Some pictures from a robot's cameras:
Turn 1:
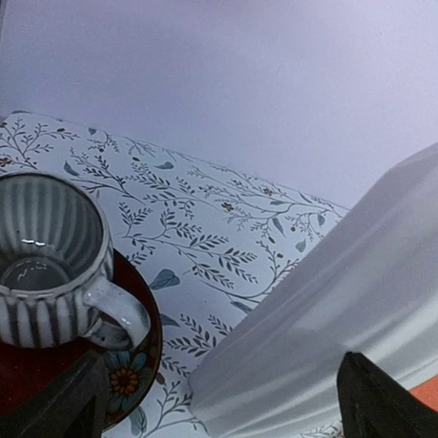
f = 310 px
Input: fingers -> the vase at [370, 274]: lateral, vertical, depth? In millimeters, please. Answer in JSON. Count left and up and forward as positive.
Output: {"left_mm": -47, "up_mm": 31, "forward_mm": 11}
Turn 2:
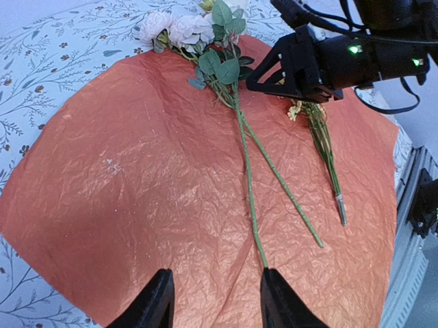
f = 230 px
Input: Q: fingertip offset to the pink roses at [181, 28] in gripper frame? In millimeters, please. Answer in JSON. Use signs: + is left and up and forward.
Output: {"left_mm": 56, "up_mm": 134, "forward_mm": 310}
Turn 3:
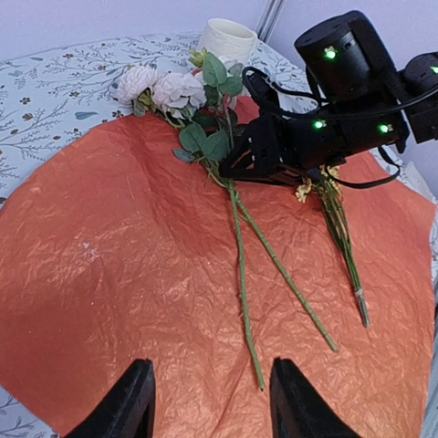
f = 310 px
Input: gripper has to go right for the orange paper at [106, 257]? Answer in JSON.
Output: {"estimate": false}
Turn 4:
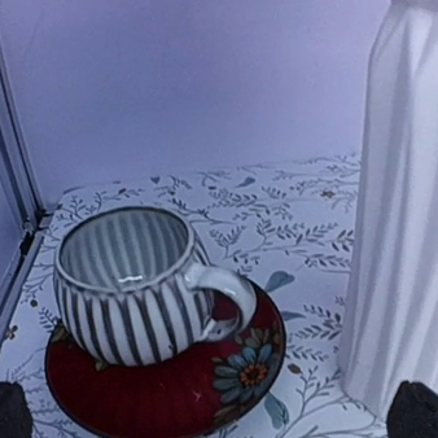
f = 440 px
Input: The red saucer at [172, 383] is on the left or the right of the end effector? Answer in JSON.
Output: {"estimate": "left"}
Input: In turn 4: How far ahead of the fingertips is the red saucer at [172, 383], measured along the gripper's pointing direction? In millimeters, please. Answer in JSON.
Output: {"estimate_mm": 117}
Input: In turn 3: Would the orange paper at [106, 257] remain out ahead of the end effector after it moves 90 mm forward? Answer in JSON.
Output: {"estimate": true}
